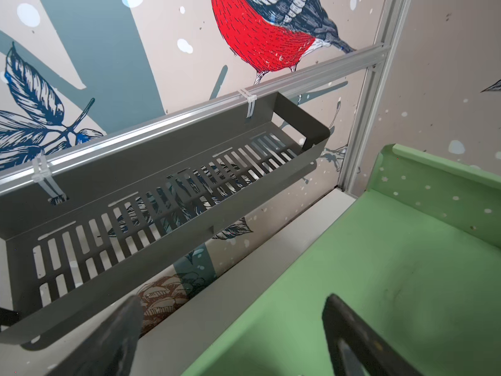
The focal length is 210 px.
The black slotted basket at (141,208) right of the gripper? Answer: Nope.
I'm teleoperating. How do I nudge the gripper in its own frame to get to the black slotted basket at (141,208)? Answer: Left 4.5 in, down 2.4 in, forward 6.7 in.
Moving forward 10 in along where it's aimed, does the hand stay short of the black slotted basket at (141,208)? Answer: Nope.
